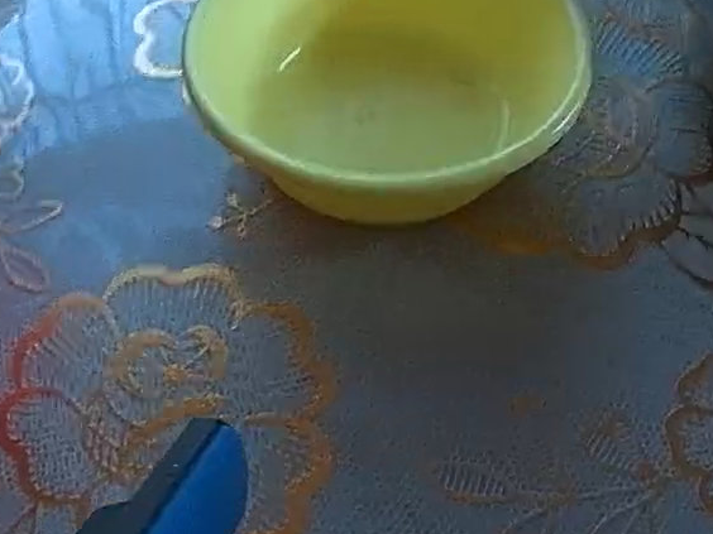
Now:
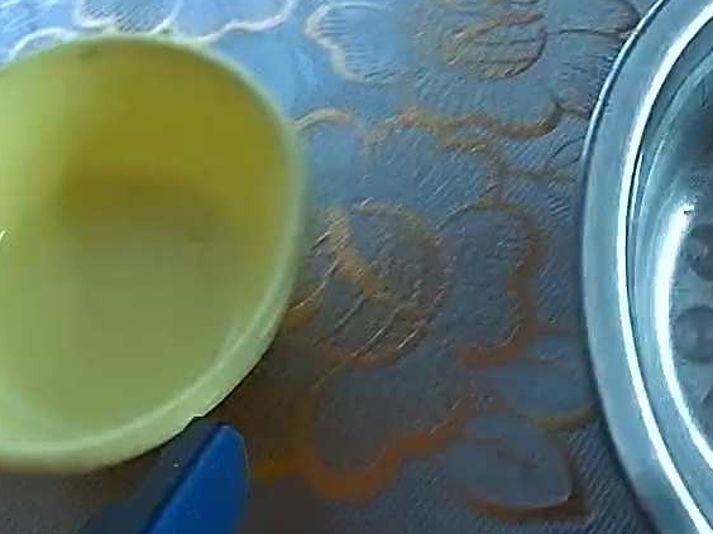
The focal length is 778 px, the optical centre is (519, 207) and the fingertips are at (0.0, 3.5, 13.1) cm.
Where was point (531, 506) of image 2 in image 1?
out of view
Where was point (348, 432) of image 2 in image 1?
[594, 223]
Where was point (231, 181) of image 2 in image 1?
[498, 37]
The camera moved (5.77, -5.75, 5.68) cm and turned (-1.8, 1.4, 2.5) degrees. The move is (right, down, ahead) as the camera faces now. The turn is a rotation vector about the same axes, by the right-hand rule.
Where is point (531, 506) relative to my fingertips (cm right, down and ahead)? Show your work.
Match in image 1: out of view, so can't triangulate
Depth ≈ 17.4 cm
Right of the camera ≈ 0.3 cm
Down from the camera ≈ 7.1 cm
Offset = (right, down, depth) − fingertips = (0.3, 7.1, 17.4) − (0.0, 3.5, 13.1) = (0.3, 3.6, 4.3) cm
Would closing now pinch that exact spot? no
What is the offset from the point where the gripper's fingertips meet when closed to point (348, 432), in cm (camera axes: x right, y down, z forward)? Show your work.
Match in image 1: (594, 223)
Lens distortion: small
Without the rotation = (594, 223) rotated by (1.8, -1.4, -2.5) degrees = (575, 196)
Parallax in y = 196 − 432 = -236 px
Pixels from centre = 196 − 207 = -11 px
Depth = (focal length × move down − pixels from centre × move ahead) / parallax = (778 × (-5.75) − (-11) × 5.68) / (-236) = (-4473.5 − (-62.48)) / (-236) = -4411.02 / (-236) = 18.7 cm
Right of the camera ≈ -4.3 cm
Down from the camera ≈ 5.7 cm
Offset = (right, down, depth) − fingertips = (-4.3, 5.7, 18.7) − (0.0, 3.5, 13.1) = (-4.3, 2.2, 5.6) cm
Would closing now pinch that exact spot? no
